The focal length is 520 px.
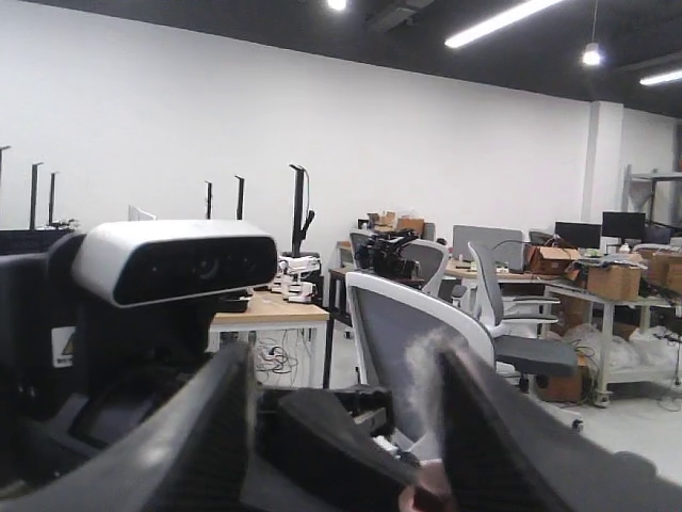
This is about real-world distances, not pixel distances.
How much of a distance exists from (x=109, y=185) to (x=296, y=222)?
2.724 metres

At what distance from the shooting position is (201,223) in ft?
0.663

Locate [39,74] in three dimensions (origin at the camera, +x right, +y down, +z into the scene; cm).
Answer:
(-237.1, -123.8, 413.3)

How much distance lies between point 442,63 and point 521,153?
1405mm

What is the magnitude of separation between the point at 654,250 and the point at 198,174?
3.636 meters

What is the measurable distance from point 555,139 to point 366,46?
258.3 centimetres

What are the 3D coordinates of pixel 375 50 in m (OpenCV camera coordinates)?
(0.344, -1.831, 5.295)

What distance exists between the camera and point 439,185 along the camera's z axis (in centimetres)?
564.5

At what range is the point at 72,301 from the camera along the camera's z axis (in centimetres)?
19.6

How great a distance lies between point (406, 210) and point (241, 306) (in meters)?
3.726

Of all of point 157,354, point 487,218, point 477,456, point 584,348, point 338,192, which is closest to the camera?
point 477,456

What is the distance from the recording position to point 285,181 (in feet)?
16.326

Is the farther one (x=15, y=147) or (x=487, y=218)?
(x=487, y=218)

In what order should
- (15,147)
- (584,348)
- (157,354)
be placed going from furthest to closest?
1. (15,147)
2. (584,348)
3. (157,354)

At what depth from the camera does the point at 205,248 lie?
0.634 feet

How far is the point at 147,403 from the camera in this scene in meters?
0.186

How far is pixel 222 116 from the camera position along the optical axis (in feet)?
15.446

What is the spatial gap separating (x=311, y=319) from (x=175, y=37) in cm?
345.5

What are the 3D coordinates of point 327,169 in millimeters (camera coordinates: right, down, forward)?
(-139, -621, 5151)

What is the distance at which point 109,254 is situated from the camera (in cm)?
17.9

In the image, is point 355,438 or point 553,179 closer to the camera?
point 355,438

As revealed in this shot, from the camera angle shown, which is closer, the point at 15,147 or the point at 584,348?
the point at 584,348

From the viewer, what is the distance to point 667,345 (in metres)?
3.525
